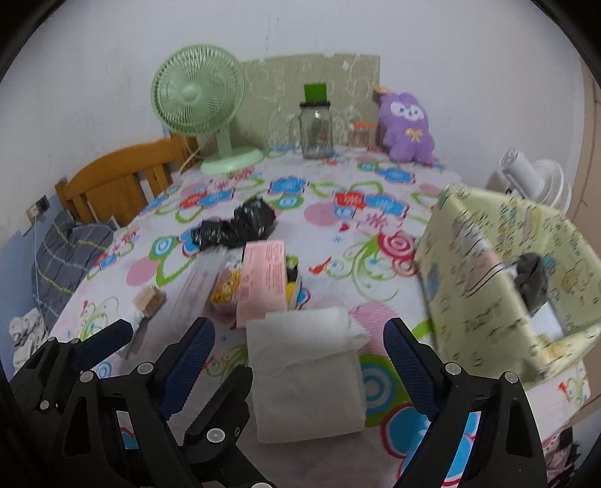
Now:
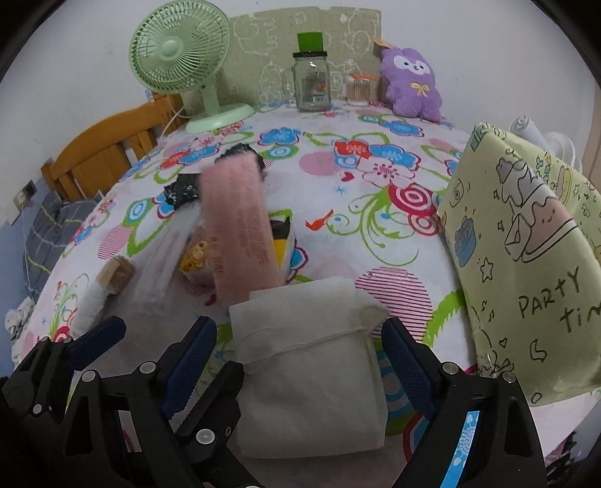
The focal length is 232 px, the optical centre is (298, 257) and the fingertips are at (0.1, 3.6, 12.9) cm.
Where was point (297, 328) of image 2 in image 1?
[302, 345]
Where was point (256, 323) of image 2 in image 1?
[268, 339]
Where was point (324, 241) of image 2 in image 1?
[323, 283]
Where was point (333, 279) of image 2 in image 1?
[332, 308]
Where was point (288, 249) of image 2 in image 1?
[296, 289]
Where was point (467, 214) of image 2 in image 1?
[434, 260]
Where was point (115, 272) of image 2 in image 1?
[151, 300]
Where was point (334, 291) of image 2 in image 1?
[332, 317]
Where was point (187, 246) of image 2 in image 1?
[216, 283]
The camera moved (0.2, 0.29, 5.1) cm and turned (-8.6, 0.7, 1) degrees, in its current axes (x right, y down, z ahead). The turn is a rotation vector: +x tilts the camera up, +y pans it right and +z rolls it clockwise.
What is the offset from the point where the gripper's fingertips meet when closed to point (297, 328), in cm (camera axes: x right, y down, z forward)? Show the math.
Same point in image 1: (302, 345)
Lens distortion: too large to triangulate
Estimated depth ≈ 10.3 cm
Right of the camera ≈ 0.0 cm
Down from the camera ≈ 3.3 cm
Offset = (right, down, depth) - fingertips = (0.0, 3.3, 10.3) - (0.1, 3.6, 12.9) = (-0.1, -0.3, -2.6) cm
Would the fingertips close on that exact spot? maybe
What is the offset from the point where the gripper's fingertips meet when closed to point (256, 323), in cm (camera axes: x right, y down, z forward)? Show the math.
Same point in image 1: (268, 339)
Lens distortion: too large to triangulate
Estimated depth ≈ 10.9 cm
Right of the camera ≈ -2.1 cm
Down from the camera ≈ 3.2 cm
Offset = (right, down, depth) - fingertips = (-2.1, 3.2, 10.9) - (0.1, 3.6, 12.9) = (-2.2, -0.4, -2.0) cm
Would the fingertips close on that exact spot? maybe
